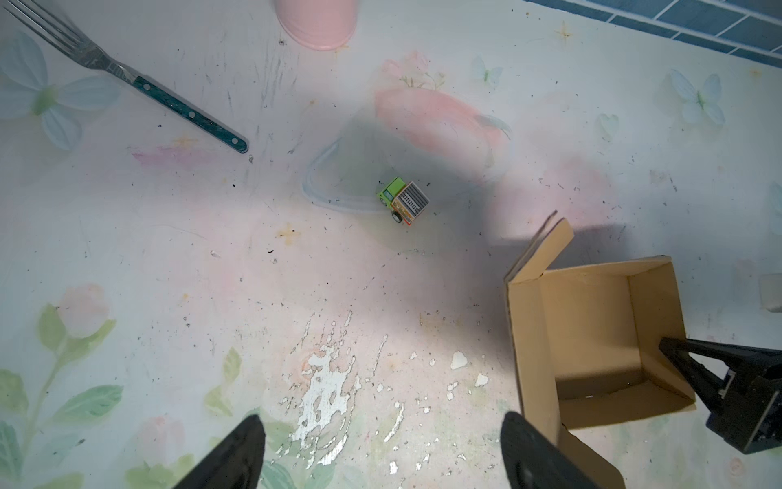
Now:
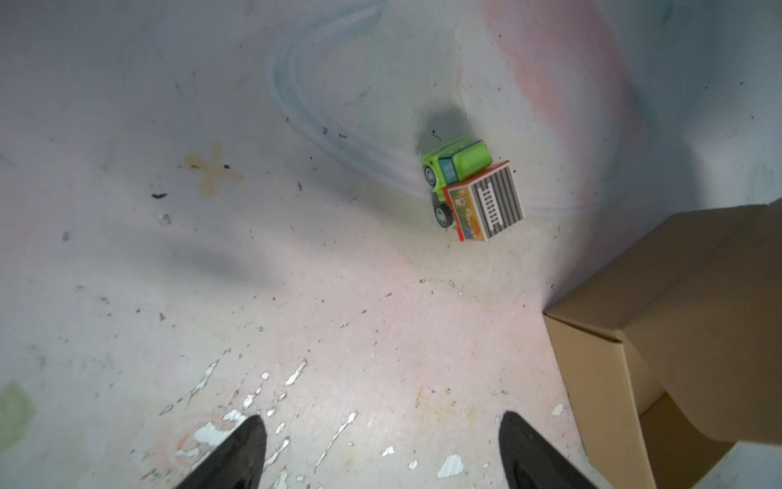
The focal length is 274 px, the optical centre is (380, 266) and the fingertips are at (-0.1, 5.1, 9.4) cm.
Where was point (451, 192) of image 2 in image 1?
[393, 204]
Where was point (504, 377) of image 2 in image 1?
[471, 295]
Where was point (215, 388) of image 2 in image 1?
[312, 335]
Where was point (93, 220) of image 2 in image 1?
[249, 269]
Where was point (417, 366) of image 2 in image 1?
[413, 301]
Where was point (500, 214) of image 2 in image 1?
[416, 204]
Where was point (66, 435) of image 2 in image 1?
[254, 370]
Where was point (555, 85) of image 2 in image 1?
[435, 135]
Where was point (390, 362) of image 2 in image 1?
[396, 302]
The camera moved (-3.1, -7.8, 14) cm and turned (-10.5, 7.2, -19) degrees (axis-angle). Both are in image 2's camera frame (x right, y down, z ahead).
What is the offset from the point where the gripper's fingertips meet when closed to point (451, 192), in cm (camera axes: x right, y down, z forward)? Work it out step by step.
Match in image 1: (393, 204)
Lens distortion: small
With the camera's turn undone = (393, 204) rotated by (10.5, -7.2, 19) degrees = (388, 152)
Disparity in x = 388 − 451 = -63 px
Pixels from centre = 388 − 380 = 8 px
Depth = (focal length × move right − pixels from centre × move ahead) ÷ disparity = (274 × (-3.1) − 8 × 14) ÷ (-63) = (-849.4 − 112) ÷ (-63) = -961.4 ÷ (-63) = 15.3 cm
Right of the camera ≈ 4.0 cm
Down from the camera ≈ -3.9 cm
From the fingertips = (right, down, depth) − fingertips = (4.0, -3.9, 15.3) − (-0.1, 5.1, 9.4) = (4.1, -9.0, 5.9) cm
If I closed now, would that point be between the fingertips? no
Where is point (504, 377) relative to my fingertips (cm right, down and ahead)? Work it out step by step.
Match in image 1: (471, 295)
Lens distortion: small
With the camera's turn undone = (471, 295) rotated by (10.5, -7.2, 19) degrees = (428, 267)
Disparity in y = 267 − 377 = -110 px
Pixels from centre = 267 − 266 = 1 px
Depth = (focal length × move down − pixels from centre × move ahead) ÷ disparity = (274 × (-7.8) − 1 × 14) ÷ (-110) = (-2137.2 − 14) ÷ (-110) = -2151.2 ÷ (-110) = 19.6 cm
Right of the camera ≈ 8.8 cm
Down from the camera ≈ 7.3 cm
From the fingertips = (right, down, depth) − fingertips = (8.8, 7.3, 19.6) − (-0.1, 5.1, 9.4) = (8.9, 2.2, 10.2) cm
If I closed now, would that point be between the fingertips? no
